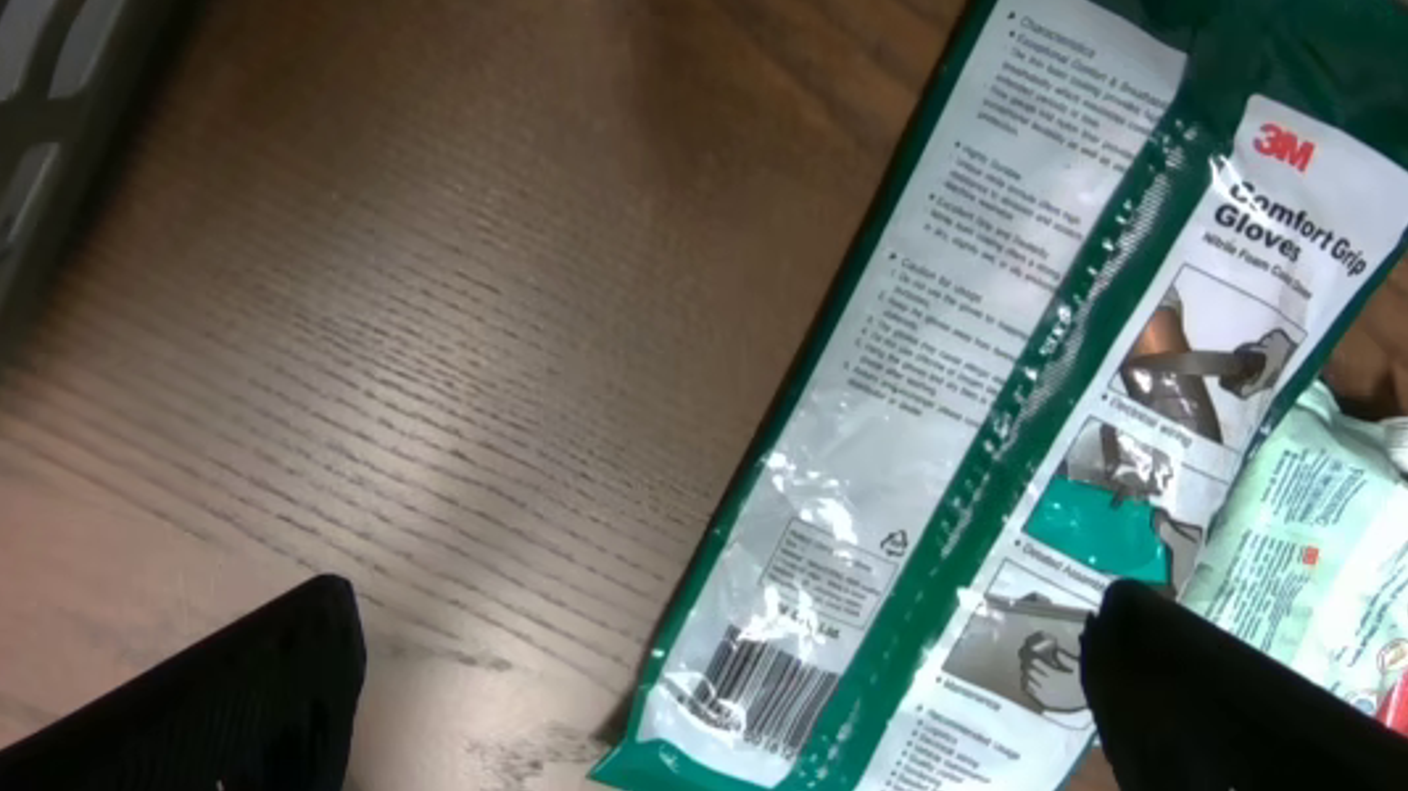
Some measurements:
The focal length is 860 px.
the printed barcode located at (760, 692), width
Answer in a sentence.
It measures about 3.5 centimeters.

